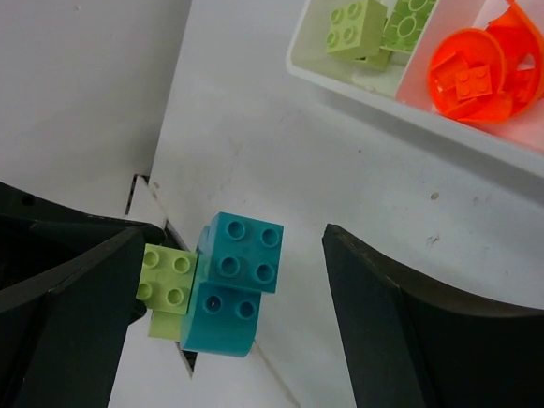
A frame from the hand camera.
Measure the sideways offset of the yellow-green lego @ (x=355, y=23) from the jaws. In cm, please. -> Right: 7.6 centimetres.
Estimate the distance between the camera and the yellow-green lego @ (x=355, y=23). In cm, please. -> 23.4 centimetres.
